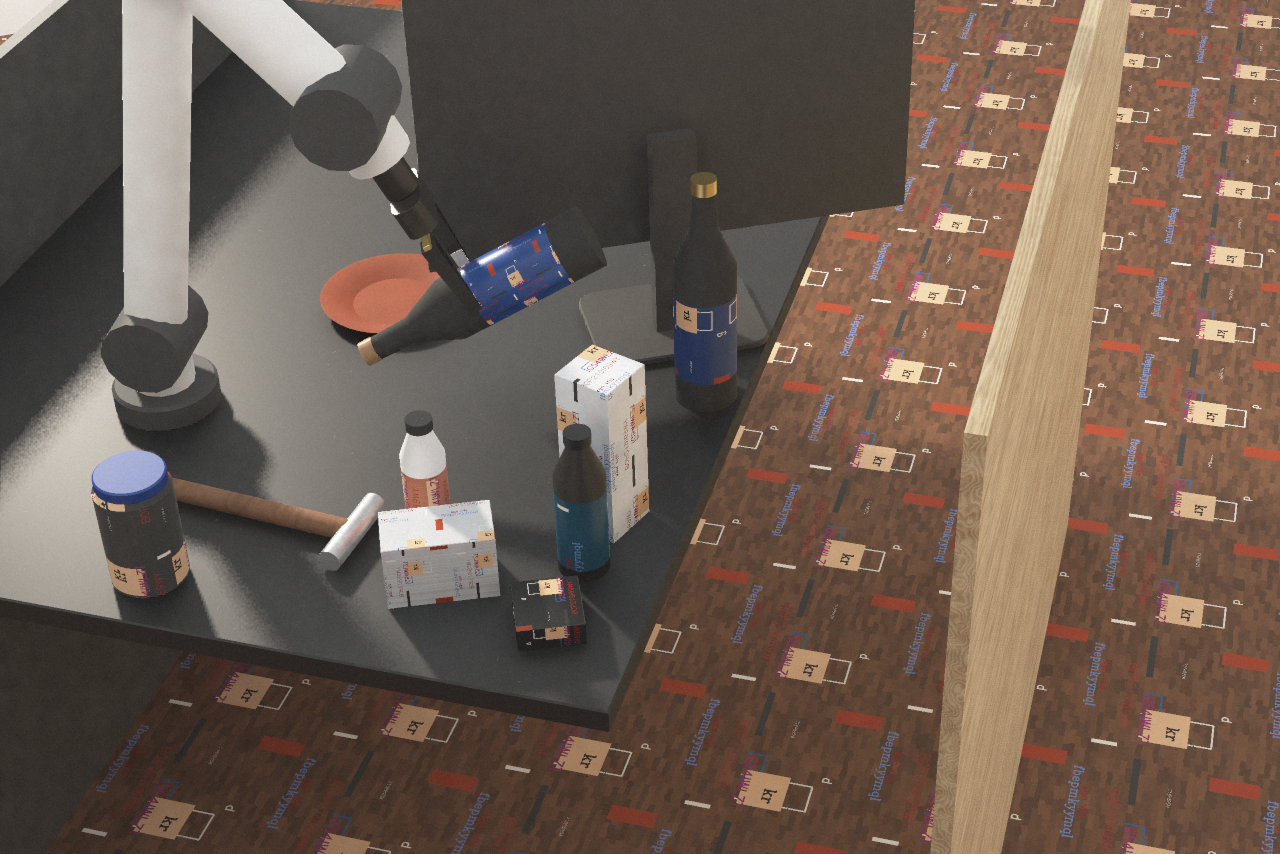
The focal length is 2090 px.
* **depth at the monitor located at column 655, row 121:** 8.2 ft
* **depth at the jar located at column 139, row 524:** 7.3 ft
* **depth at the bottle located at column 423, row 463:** 7.5 ft
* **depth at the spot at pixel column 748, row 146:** 8.4 ft
